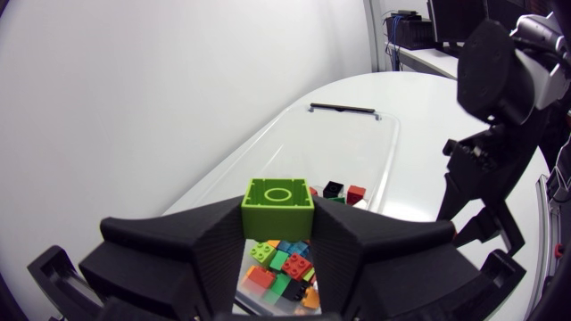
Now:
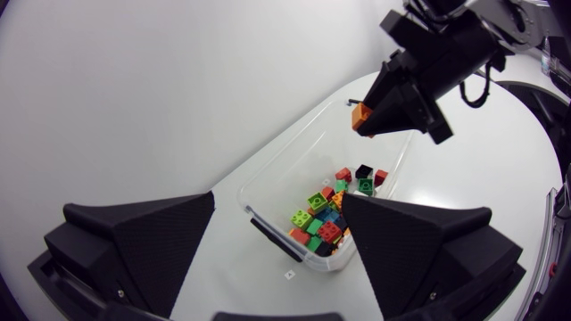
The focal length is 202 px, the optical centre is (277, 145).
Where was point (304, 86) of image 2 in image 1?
[259, 98]
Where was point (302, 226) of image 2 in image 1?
[263, 262]
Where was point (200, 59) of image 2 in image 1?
[141, 65]
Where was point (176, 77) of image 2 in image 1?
[114, 85]
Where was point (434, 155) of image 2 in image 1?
[411, 163]
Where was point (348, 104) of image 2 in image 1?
[310, 110]
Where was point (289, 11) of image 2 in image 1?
[244, 14]
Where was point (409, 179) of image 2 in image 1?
[388, 192]
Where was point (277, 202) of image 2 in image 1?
hidden
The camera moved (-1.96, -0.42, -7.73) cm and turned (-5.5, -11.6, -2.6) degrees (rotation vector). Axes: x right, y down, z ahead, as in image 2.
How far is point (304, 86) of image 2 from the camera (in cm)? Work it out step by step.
In image 1: (259, 98)
Lens distortion: small
Corrected for the turn = (259, 98) rotated by (5.5, 11.6, 2.6) degrees = (303, 77)
Disparity in y = 77 − 86 = -9 px, too small to triangulate
Estimated depth ≈ 69.9 cm
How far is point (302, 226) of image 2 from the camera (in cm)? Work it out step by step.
In image 1: (263, 262)
Lens distortion: too large to triangulate
Estimated depth ≈ 36.2 cm
